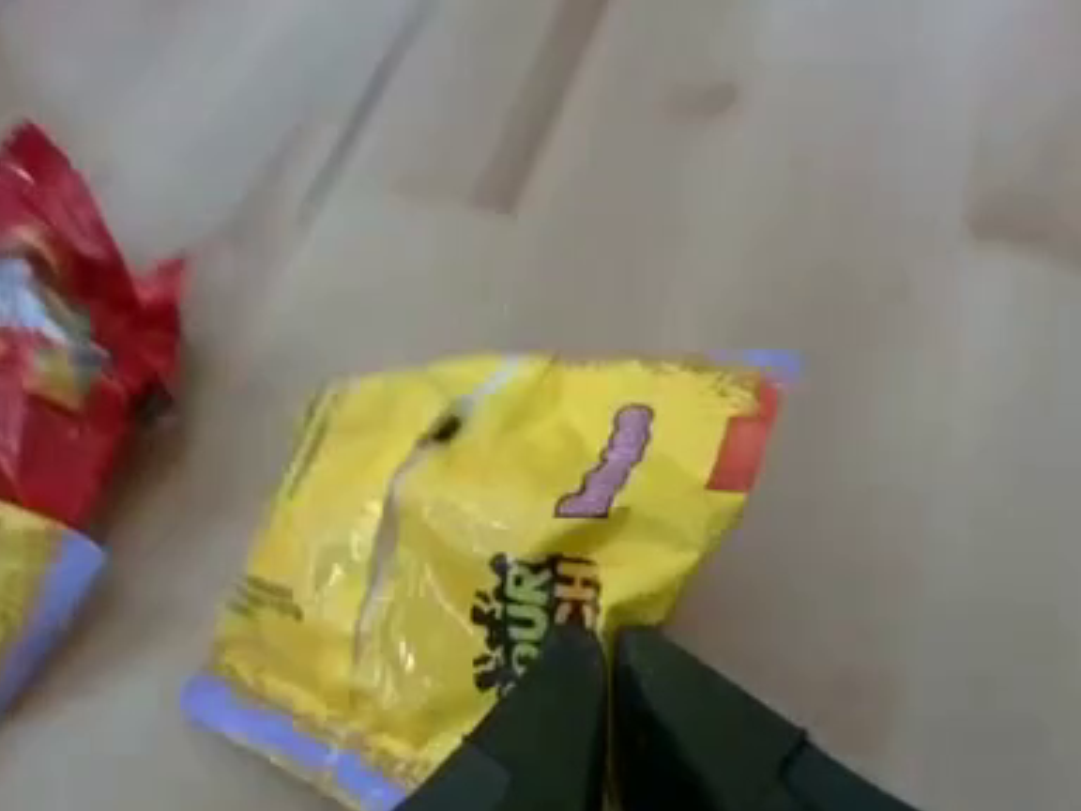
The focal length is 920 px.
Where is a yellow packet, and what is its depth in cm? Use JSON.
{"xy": [513, 491], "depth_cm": 12.0}
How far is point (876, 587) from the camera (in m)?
0.144
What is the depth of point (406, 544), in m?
0.124
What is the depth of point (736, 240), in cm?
18.1
